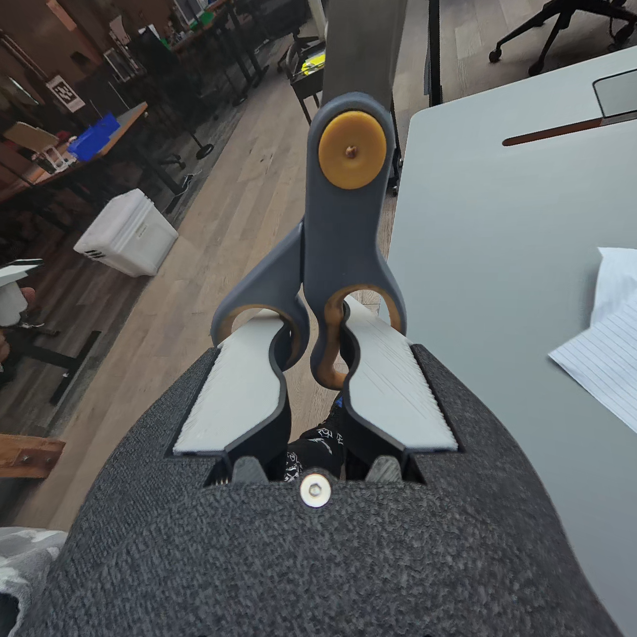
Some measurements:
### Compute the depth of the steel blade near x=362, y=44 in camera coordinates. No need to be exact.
I'd estimate 6 cm.

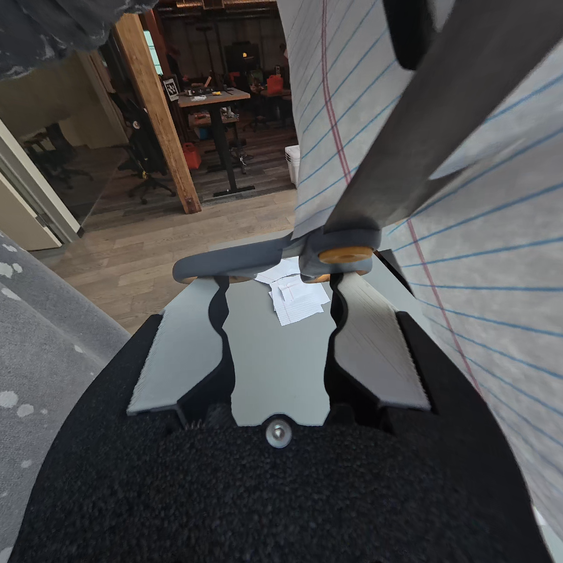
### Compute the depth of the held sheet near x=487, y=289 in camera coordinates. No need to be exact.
I'd estimate 6 cm.

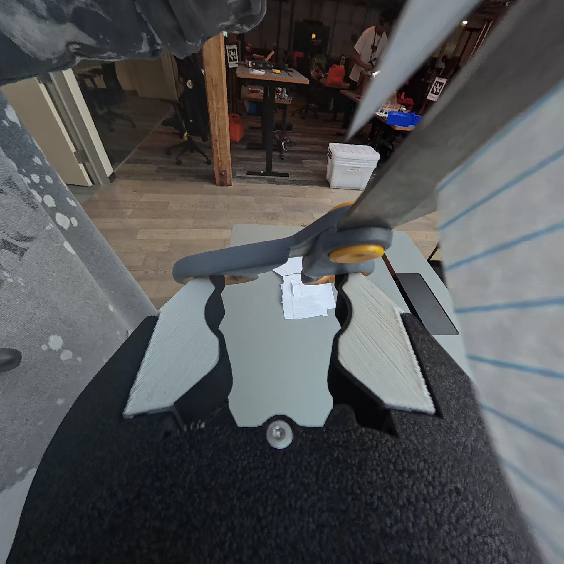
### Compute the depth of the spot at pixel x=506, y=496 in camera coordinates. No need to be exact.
I'd estimate 5 cm.

